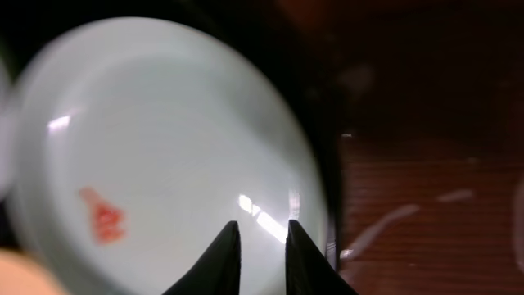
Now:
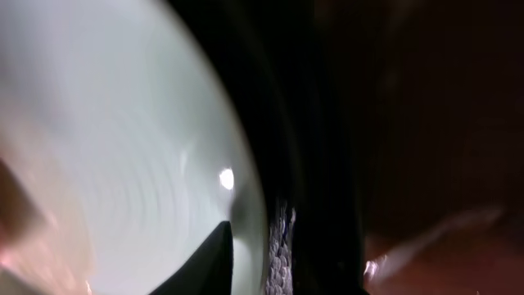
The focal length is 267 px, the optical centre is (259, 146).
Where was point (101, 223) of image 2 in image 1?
[159, 226]
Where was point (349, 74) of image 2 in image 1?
[329, 128]
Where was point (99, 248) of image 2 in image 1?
[154, 246]
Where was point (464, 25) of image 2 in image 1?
[388, 104]
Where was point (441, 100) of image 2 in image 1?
[380, 143]
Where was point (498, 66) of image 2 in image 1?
[406, 126]
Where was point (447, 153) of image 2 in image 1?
[386, 173]
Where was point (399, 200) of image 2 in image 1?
[361, 202]
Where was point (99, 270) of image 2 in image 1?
[152, 264]
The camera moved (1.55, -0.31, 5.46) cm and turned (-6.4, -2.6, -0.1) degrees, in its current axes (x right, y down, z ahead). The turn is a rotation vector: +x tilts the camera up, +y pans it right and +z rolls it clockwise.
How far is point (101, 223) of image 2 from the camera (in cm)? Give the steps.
In image 1: (159, 226)
Lens distortion: small
Corrected for the turn = (159, 226) rotated by (6.4, 2.6, 0.1) degrees = (175, 193)
Disparity in x = 175 − 101 = 74 px
Pixels from centre = 175 − 259 = -84 px
Depth = (focal length × move right − pixels from centre × move ahead) / disparity = (267 × 1.55 − (-84) × 5.46) / 74 = (413.85 − (-458.64)) / 74 = 872.49 / 74 = 11.8 cm
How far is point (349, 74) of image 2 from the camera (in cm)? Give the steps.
In image 1: (329, 128)
Lens distortion: small
Corrected for the turn = (329, 128) rotated by (6.4, 2.6, 0.1) degrees = (343, 97)
Disparity in y = 97 − 74 = 23 px
Pixels from centre = 97 − 146 = -49 px
Depth = (focal length × move down − pixels from centre × move ahead) / disparity = (267 × (-0.31) − (-49) × 5.46) / 23 = (-82.77 − (-267.54)) / 23 = 184.77 / 23 = 8.0 cm
